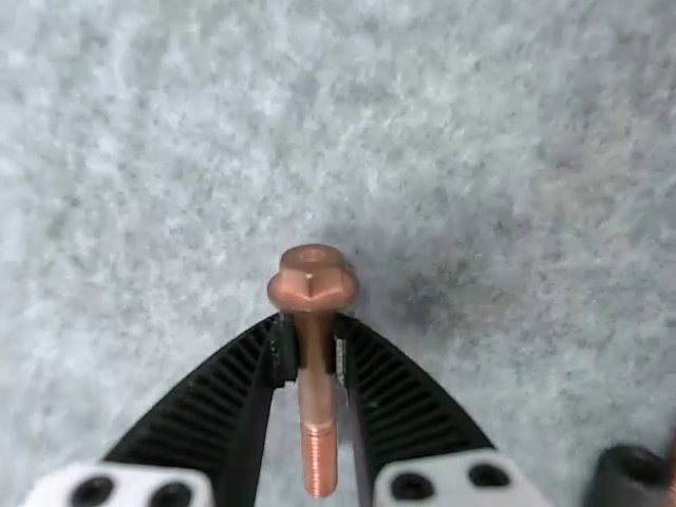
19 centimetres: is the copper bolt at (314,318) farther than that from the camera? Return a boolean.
False
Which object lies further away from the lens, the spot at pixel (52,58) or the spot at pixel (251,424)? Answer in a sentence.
That would be the spot at pixel (52,58).
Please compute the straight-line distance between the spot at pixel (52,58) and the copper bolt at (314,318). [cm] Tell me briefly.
Close to 9 centimetres.
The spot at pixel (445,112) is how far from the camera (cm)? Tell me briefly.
Estimated at 12 centimetres.
